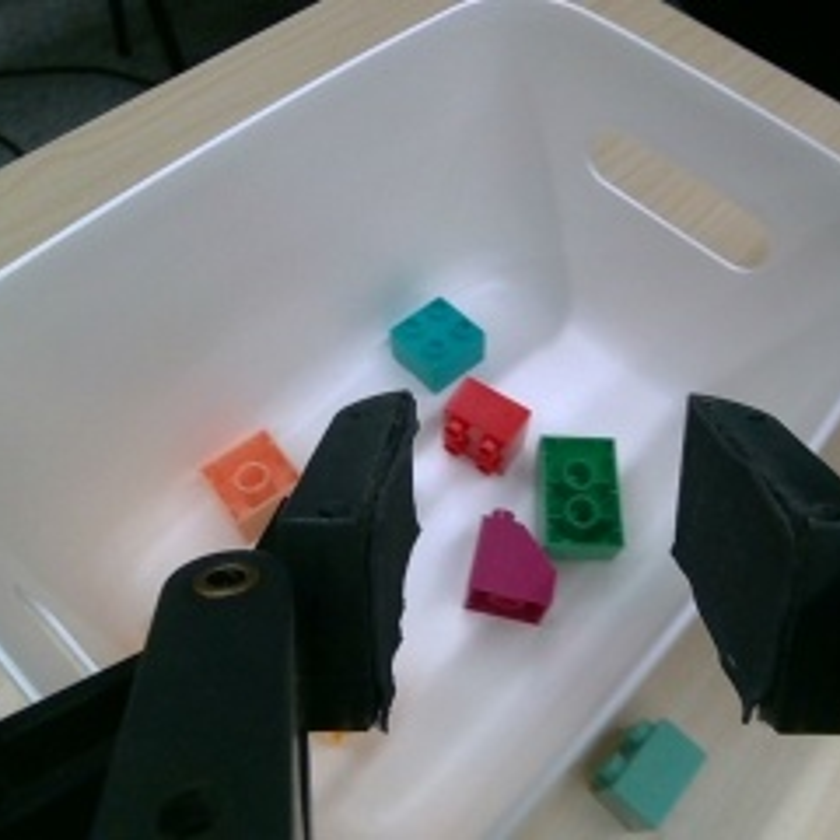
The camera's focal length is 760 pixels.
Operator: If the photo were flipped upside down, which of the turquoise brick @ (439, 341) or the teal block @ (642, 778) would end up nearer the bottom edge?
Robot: the turquoise brick
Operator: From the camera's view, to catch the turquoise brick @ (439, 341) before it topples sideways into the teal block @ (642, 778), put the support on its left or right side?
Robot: right
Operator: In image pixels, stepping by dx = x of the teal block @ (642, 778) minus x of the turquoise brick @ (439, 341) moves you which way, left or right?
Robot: right
